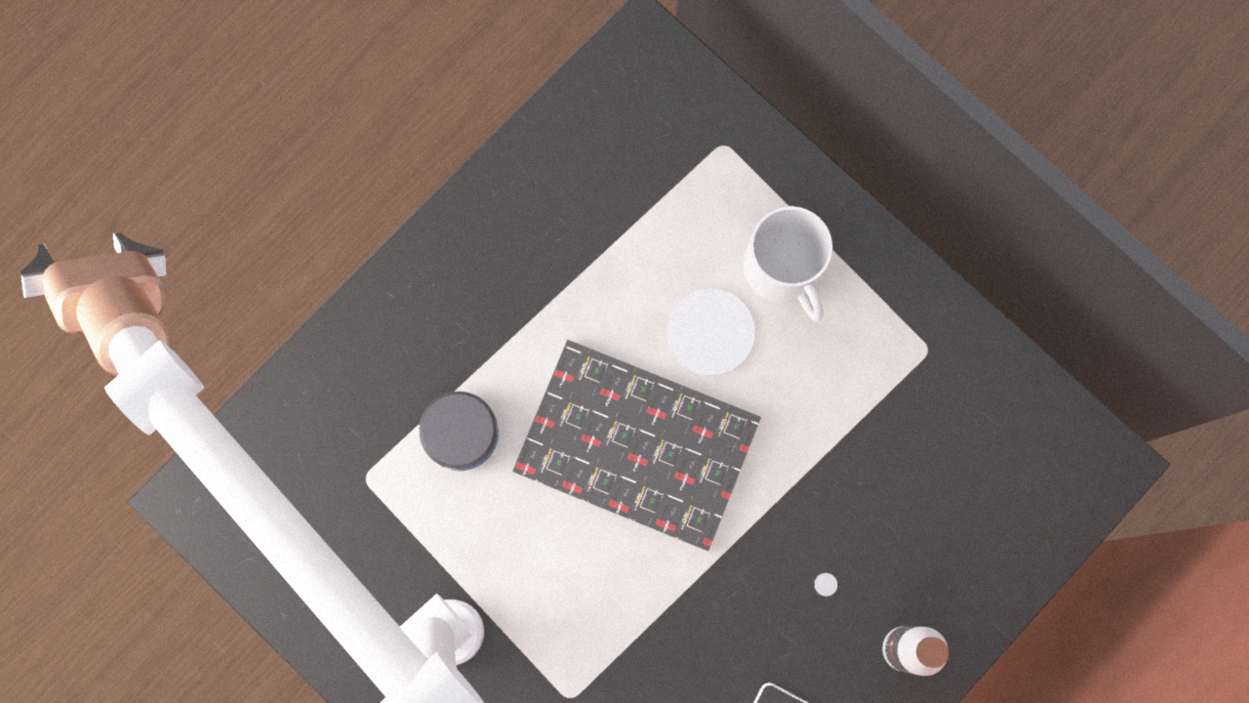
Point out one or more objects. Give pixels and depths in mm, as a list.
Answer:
- coaster [710, 332]: 1763 mm
- can [459, 431]: 1712 mm

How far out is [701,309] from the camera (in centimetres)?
176.8

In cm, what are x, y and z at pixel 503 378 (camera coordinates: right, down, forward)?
(-13.5, 3.0, 175.7)

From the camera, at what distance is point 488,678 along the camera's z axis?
170.4 centimetres

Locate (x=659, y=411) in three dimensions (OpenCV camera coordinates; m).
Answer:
(0.038, 0.066, 1.741)

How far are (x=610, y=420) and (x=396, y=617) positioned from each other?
315 millimetres

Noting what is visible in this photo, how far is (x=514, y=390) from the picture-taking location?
69.10 inches

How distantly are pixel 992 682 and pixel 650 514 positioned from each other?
68.1cm

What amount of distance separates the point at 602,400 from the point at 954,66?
1.24 metres

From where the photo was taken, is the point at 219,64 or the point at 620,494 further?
the point at 219,64

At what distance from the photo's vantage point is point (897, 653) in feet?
5.33

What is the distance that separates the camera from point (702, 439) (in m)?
1.74

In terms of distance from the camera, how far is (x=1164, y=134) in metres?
2.68

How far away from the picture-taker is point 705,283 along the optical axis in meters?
1.78

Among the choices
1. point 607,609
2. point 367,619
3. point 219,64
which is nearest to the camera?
point 367,619

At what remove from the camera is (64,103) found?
267.4 centimetres

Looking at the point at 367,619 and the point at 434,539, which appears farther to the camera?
the point at 434,539

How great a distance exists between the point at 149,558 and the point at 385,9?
1.00m
